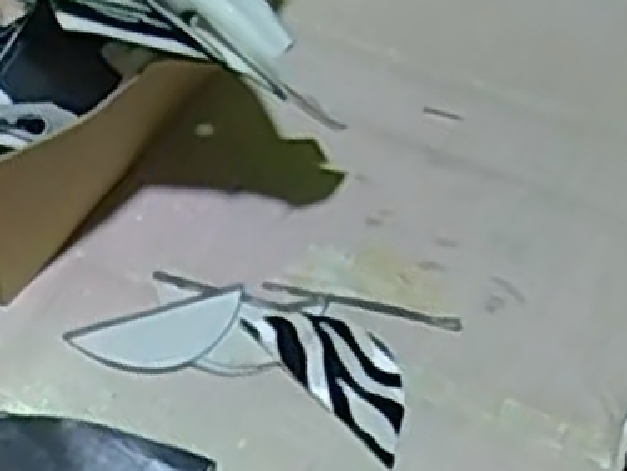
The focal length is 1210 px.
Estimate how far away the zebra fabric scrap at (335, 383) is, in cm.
67.3
